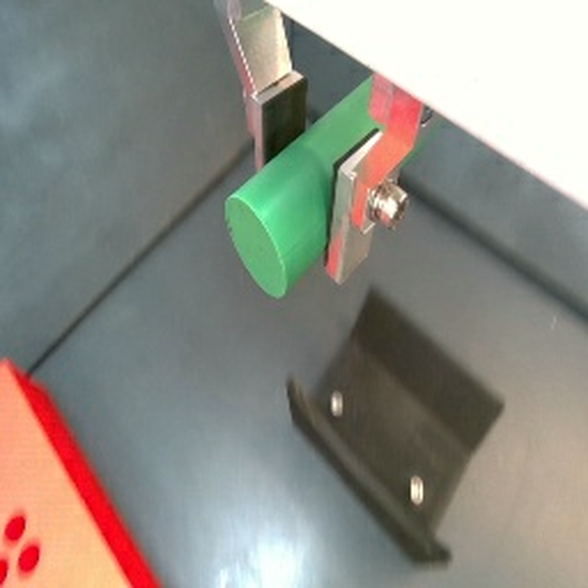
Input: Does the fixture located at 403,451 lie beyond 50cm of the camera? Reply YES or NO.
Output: NO.
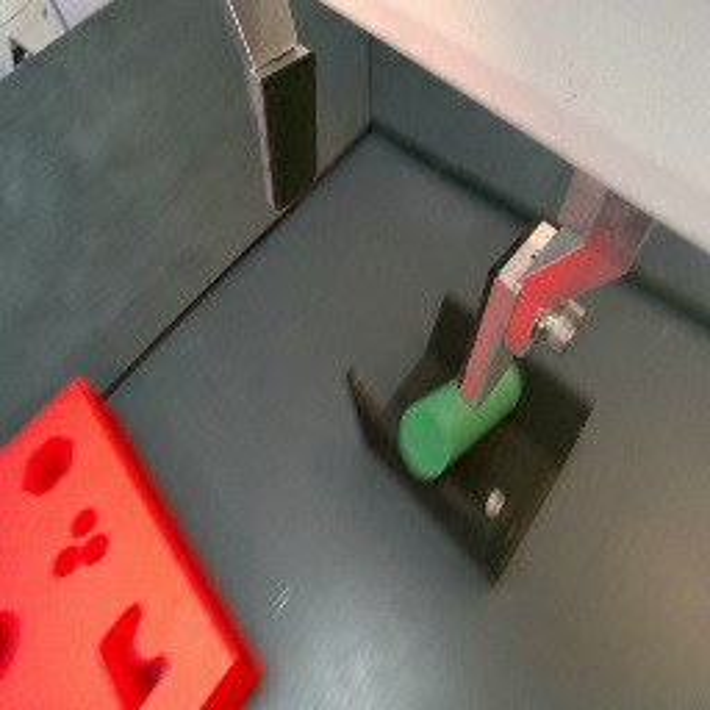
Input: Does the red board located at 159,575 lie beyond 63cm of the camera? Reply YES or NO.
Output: NO.
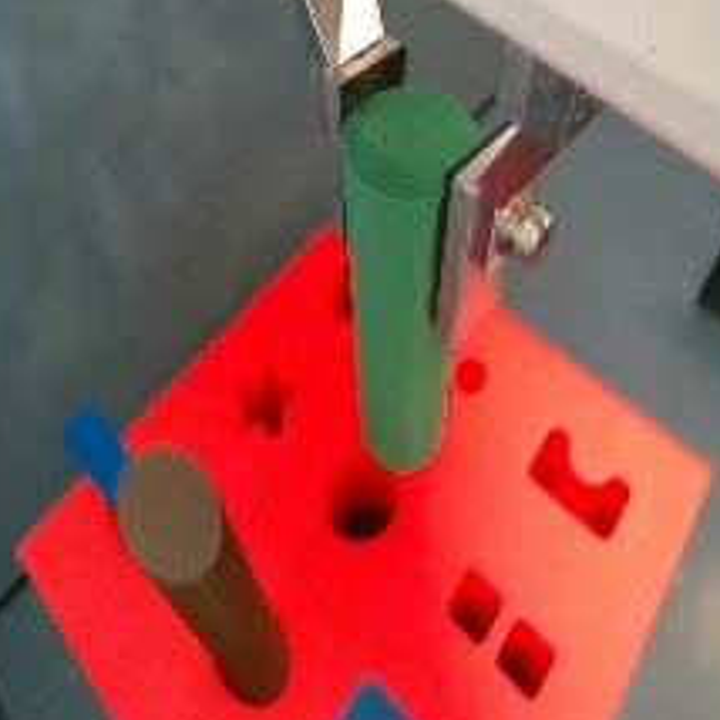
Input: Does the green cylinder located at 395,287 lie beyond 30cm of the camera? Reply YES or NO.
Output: NO.
